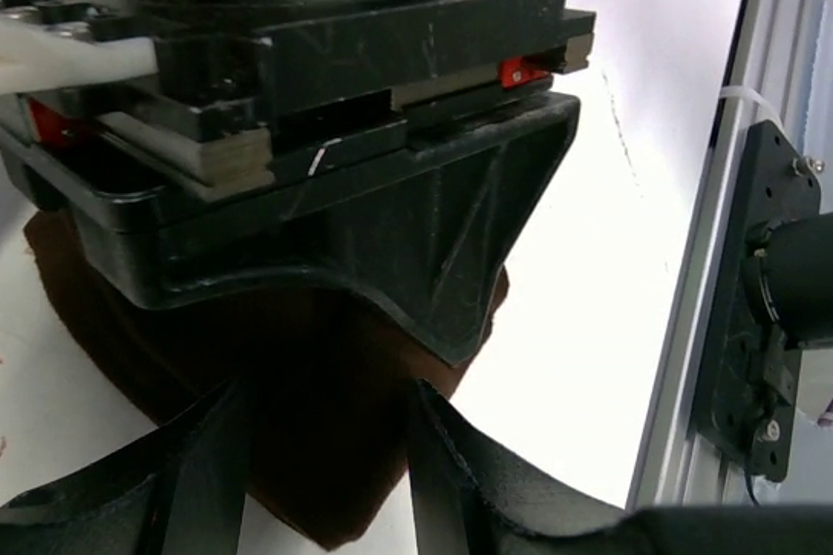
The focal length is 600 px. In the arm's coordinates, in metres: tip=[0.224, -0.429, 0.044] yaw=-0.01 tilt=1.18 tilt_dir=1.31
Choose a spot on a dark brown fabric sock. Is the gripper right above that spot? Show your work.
Dark brown fabric sock: at (329, 451)
Going straight down, the gripper lands at: (298, 395)
Offset right in the image ≈ 0.008 m
Offset up in the image ≈ -0.015 m
Image right, in the arm's axes = (cos(yaw), sin(yaw)) = (cos(-0.01), sin(-0.01)) = (1.000, -0.010)
Image up, in the arm's axes = (-sin(yaw), cos(yaw)) = (0.010, 1.000)
Move = offset right × image right + offset up × image up = 0.008 × (1.000, -0.010) + (-0.015) × (0.010, 1.000) = (0.008, -0.015) m
New position = tip + move = (0.224, -0.429) + (0.008, -0.015) = (0.232, -0.444) m
Length of the move = √(0.008² + (-0.015)²) = 0.017 m
Lined up (within 0.02 m)? 0.017 < 0.02, so yes
